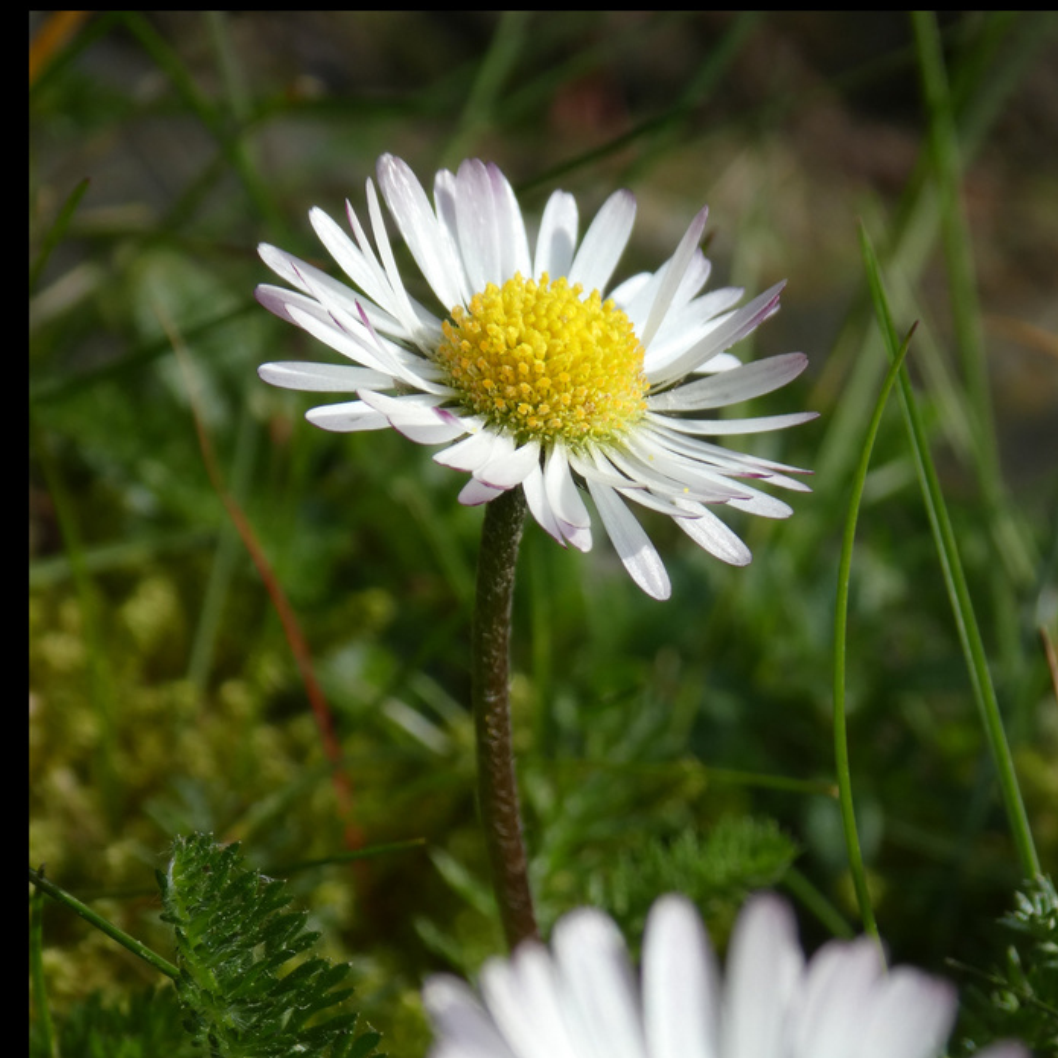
What depth would a depth sensor at the camera report for the white petal at 684,1017? A rough figure will do. 64 mm
Calculate the distance from the white petal at 684,1017 to the surface at 490,398. A rough figure will do. 31 mm
What's the depth to the surface at 754,952? A rough figure will do. 63 mm
What is the true 3D distance from the surface at 245,933 to the daisy stem at 498,714? A rough figure will do. 16 mm
Tell me the distance from the viewpoint to the daisy stem at 498,714. A rough figure will do. 83 mm
distance from camera to the surface at 644,988? A rough figure will do. 64 mm
